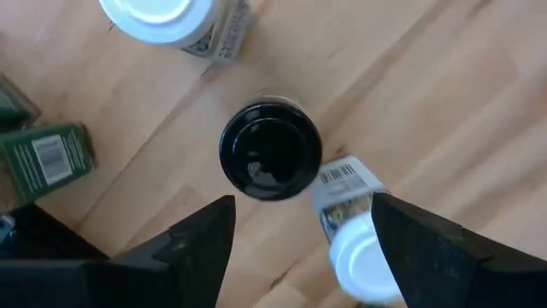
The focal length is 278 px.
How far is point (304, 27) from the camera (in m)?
0.20
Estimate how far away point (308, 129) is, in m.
0.12
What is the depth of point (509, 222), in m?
0.24
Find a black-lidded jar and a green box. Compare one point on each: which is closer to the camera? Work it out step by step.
Black-lidded jar: at (271, 152), depth ≈ 11.6 cm
Green box: at (47, 158), depth ≈ 18.5 cm
Depths: 11.6 < 18.5
Closer to the camera: black-lidded jar
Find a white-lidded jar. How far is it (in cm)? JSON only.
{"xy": [363, 249], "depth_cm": 12.7}
